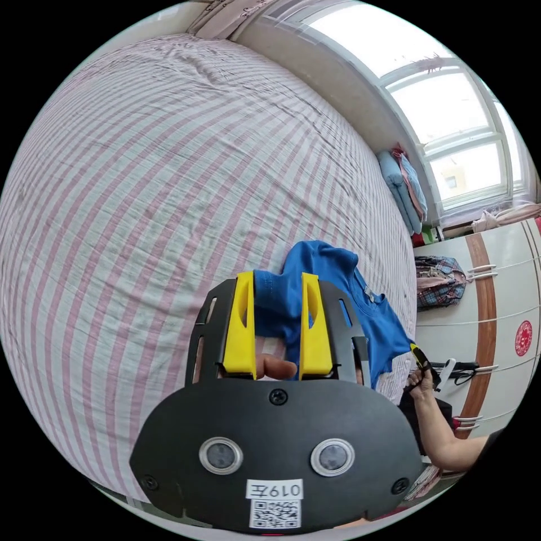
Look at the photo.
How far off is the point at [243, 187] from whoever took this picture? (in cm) about 24.9 centimeters
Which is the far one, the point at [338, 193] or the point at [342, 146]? the point at [342, 146]
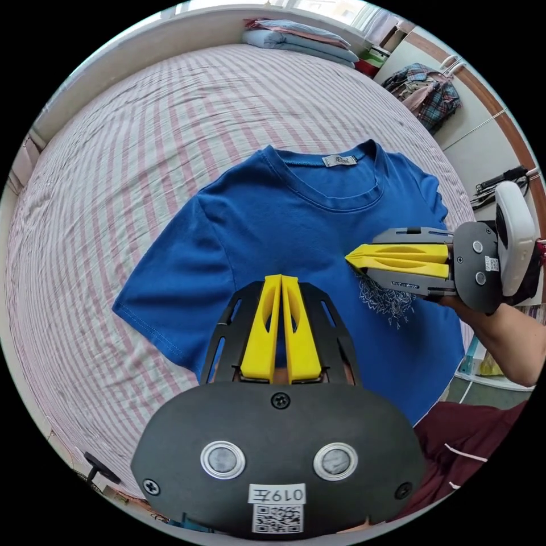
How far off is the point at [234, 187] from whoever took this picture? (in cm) about 18.9 centimeters
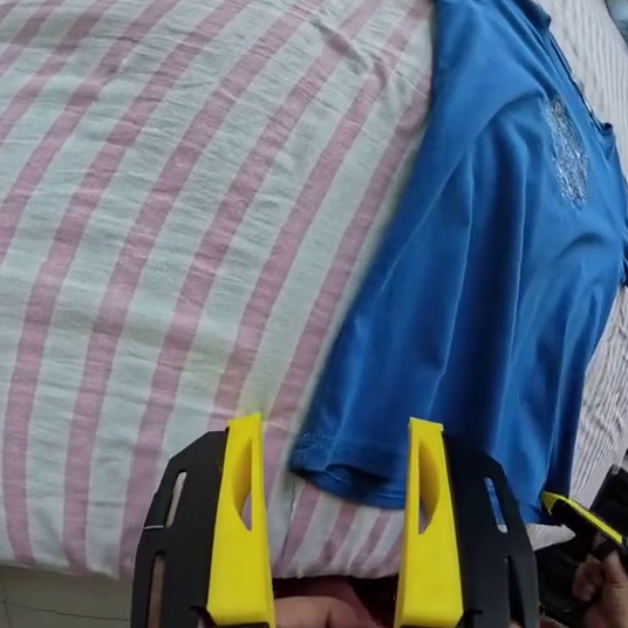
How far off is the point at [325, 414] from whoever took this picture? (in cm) about 21.2 centimeters
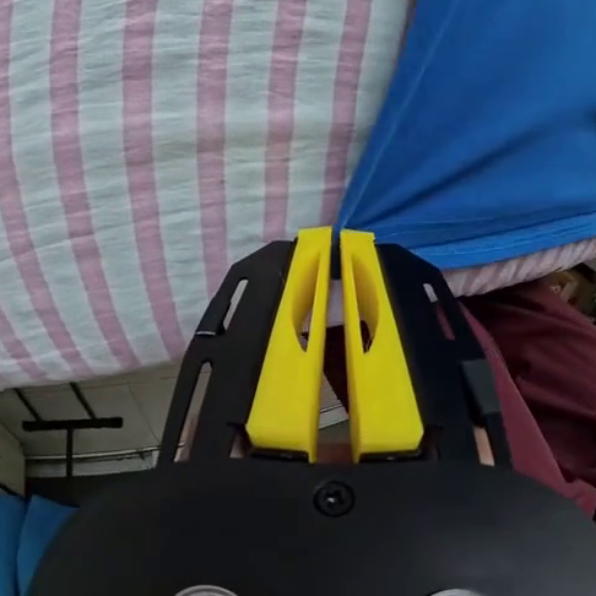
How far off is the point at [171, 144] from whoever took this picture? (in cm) about 16.5 centimeters
